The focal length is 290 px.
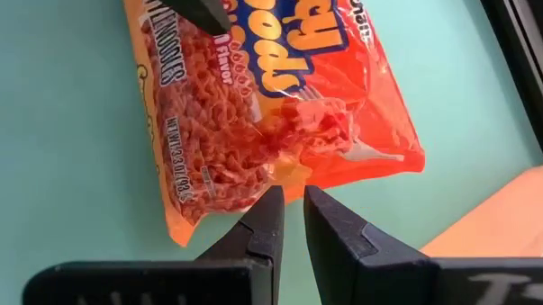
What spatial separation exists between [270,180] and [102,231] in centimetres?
7.9

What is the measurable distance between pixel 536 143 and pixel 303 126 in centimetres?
26.6

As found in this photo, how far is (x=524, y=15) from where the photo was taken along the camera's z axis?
25.2 centimetres

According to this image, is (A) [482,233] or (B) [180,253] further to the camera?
(A) [482,233]

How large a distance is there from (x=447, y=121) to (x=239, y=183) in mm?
181

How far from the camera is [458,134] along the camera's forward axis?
223mm

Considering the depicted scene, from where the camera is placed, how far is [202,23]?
0.347 ft

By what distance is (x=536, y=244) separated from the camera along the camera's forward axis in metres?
0.147

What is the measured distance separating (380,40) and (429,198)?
0.385 ft

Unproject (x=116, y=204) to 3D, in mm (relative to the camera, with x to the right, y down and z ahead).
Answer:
(-71, 24, 133)

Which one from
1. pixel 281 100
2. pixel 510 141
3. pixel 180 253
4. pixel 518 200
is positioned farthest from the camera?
pixel 510 141

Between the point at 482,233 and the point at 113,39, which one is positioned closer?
the point at 113,39

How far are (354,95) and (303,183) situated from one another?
44 millimetres

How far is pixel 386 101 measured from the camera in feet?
0.411

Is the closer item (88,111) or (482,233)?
(88,111)

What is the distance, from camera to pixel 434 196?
206 millimetres

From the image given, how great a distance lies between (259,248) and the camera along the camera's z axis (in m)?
0.062

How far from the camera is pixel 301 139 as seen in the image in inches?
4.65

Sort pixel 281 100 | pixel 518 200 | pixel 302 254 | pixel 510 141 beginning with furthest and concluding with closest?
pixel 510 141
pixel 518 200
pixel 302 254
pixel 281 100

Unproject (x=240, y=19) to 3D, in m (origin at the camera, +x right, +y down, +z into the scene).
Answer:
(-0.012, -0.054, 0.119)

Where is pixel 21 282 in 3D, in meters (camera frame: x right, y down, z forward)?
(-0.101, 0.052, 0.117)

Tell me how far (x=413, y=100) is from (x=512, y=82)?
4.81 inches

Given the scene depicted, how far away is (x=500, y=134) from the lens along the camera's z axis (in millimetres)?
241
